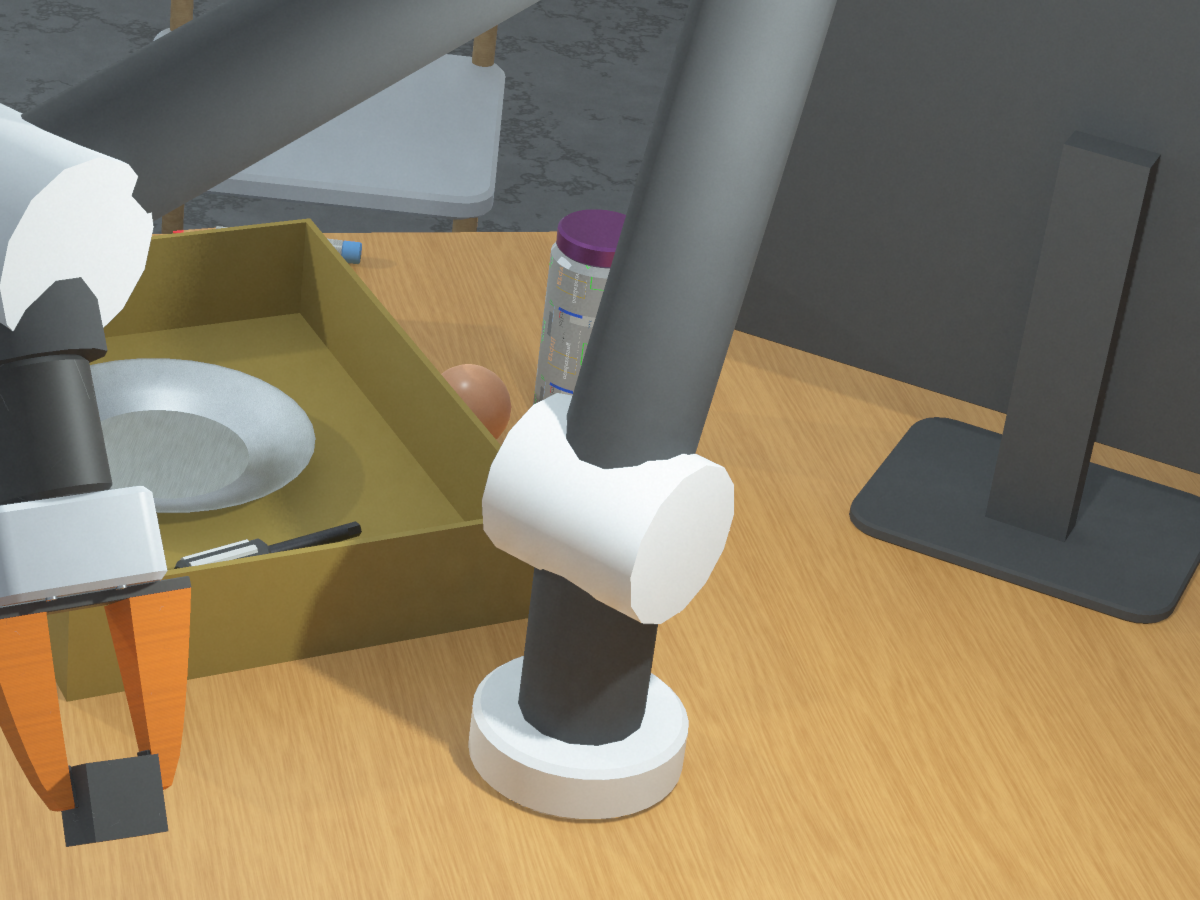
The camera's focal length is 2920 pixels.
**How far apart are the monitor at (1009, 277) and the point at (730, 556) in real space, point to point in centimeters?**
about 25 centimeters

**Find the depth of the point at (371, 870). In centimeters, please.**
about 155 centimeters

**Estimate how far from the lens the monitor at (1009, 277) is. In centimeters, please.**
about 187 centimeters

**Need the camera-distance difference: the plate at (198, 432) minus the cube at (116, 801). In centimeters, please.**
about 61 centimeters

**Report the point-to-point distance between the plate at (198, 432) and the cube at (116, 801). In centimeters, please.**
about 64 centimeters

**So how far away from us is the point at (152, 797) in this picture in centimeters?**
about 130 centimeters

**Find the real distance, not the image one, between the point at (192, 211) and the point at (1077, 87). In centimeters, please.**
about 261 centimeters

